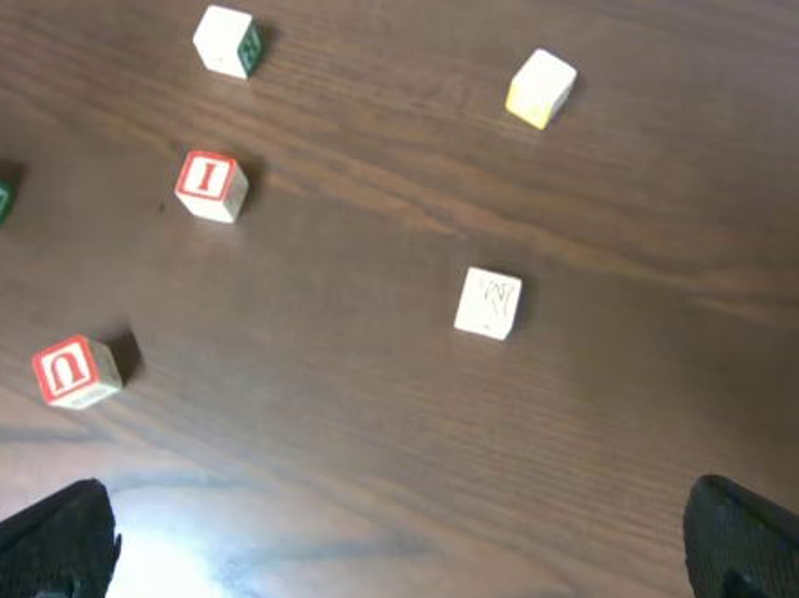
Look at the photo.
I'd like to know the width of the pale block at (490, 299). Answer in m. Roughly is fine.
0.03 m
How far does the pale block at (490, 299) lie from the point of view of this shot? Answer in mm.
325 mm
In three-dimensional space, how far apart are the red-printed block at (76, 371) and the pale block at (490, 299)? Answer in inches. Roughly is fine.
9 in
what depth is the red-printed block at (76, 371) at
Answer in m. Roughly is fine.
0.32 m
